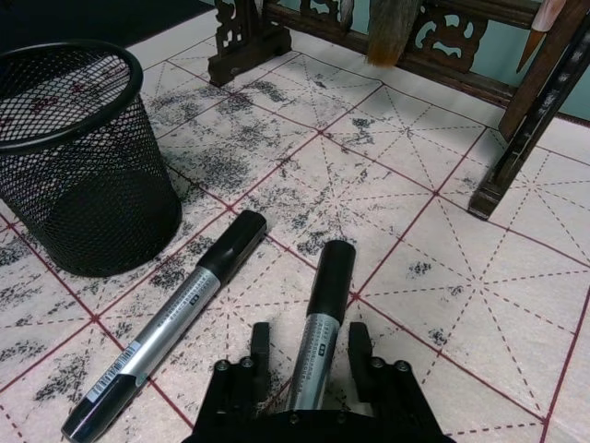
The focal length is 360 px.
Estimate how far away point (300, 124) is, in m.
0.301
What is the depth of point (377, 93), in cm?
33.2
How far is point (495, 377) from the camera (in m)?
0.175
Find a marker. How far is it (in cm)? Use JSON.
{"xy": [122, 382], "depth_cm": 16.0}
